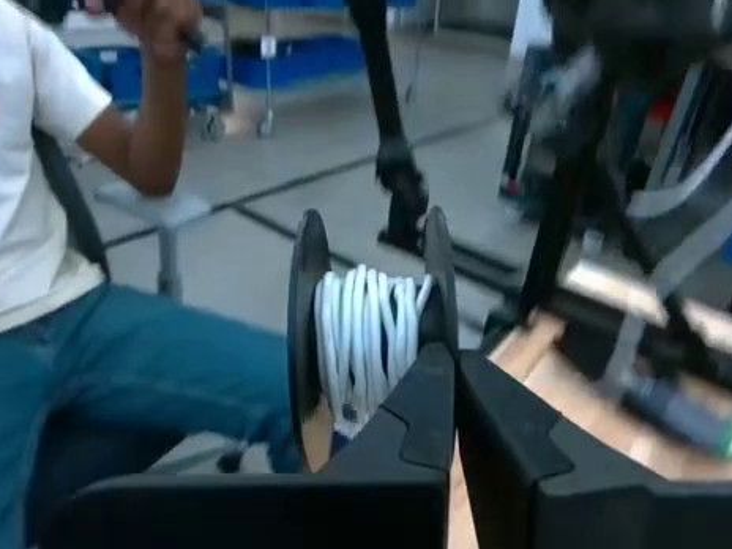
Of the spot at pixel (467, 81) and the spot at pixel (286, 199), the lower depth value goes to the spot at pixel (286, 199).
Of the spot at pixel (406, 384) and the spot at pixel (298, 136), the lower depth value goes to the spot at pixel (406, 384).
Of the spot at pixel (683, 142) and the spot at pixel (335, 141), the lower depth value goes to the spot at pixel (683, 142).
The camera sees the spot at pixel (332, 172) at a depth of 3.20 meters.
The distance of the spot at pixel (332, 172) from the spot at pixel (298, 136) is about 0.72 meters.
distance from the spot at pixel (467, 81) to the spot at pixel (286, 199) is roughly 3.29 meters
